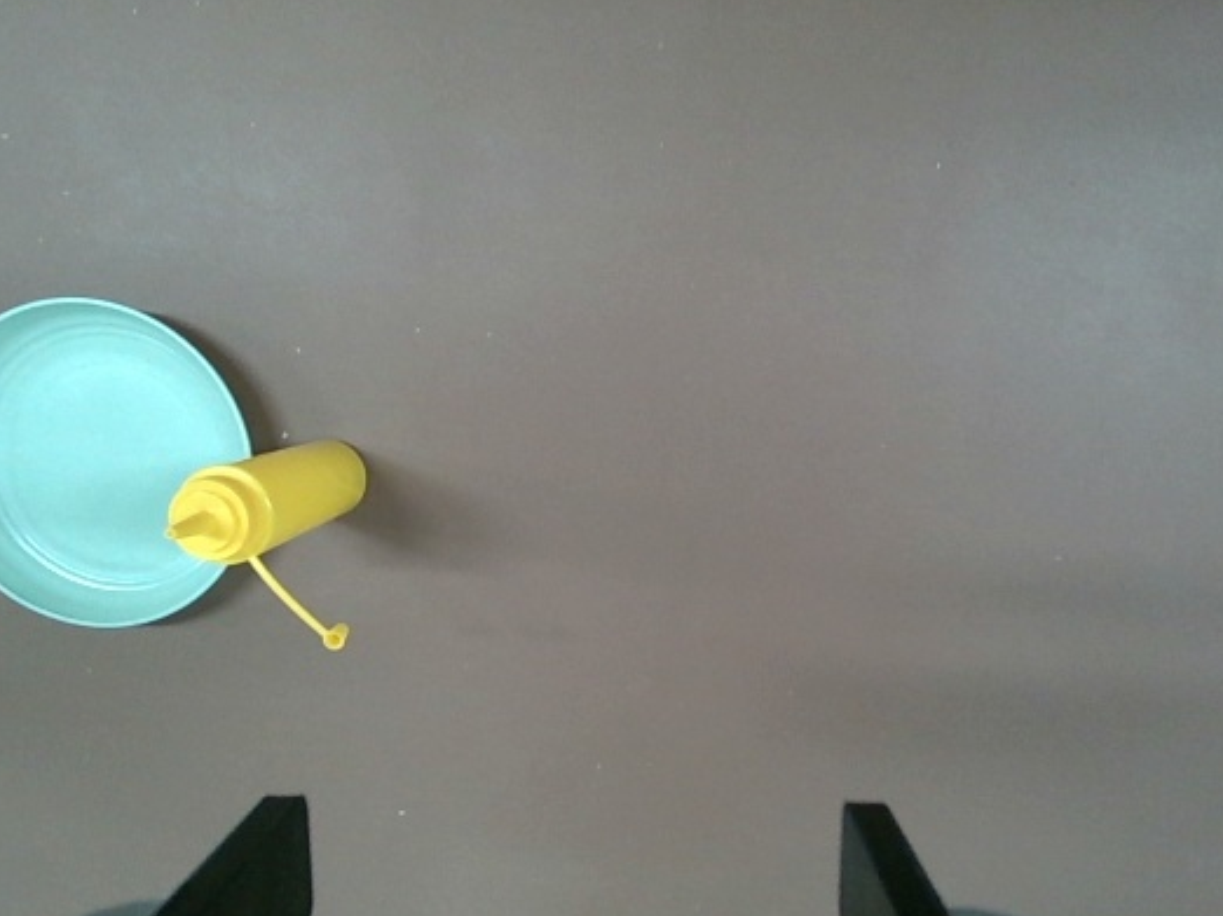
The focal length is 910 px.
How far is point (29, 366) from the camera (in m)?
0.542
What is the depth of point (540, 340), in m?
0.536
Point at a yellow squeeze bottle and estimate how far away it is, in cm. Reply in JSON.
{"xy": [244, 509], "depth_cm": 40.0}
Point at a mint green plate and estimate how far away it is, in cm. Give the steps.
Location: (78, 411)
Edge pixels: (47, 615), (117, 304)
Apparent span = sqrt((117 - 47)^2 + (615 - 304)^2) = 319 px
Real span ≈ 19.7 cm
Distance = focal length * real span / apparent span = 910 * 19.7 / 319 = 56.2 cm
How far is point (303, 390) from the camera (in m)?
0.546
